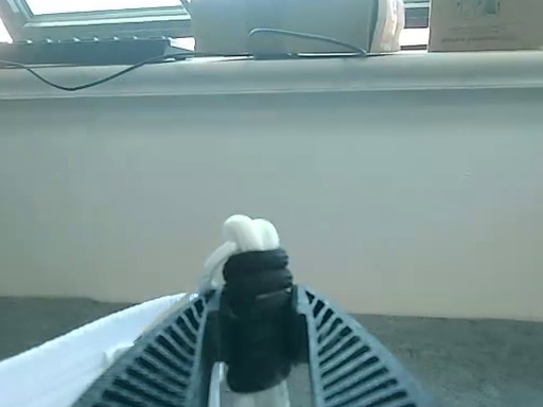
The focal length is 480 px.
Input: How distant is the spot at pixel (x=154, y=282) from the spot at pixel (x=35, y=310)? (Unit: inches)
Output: The distance is about 5.7 in.
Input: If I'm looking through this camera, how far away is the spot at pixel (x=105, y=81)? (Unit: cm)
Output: Looks like 46.5 cm.
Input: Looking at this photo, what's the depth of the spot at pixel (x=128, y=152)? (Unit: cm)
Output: 51.4 cm from the camera.
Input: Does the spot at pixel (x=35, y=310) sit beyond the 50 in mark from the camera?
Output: No
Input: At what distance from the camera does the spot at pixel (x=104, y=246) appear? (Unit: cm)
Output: Roughly 55.8 cm.
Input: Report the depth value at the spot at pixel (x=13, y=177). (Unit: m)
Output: Roughly 0.551 m.
